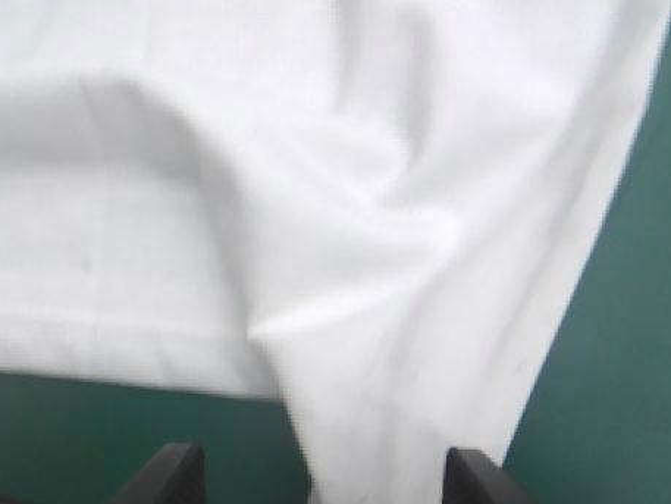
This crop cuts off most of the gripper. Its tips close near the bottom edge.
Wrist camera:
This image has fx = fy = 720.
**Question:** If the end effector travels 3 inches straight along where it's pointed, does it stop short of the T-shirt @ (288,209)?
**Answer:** yes

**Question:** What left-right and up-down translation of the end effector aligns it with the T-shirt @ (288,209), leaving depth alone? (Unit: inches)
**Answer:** left 0.4; up 1.0

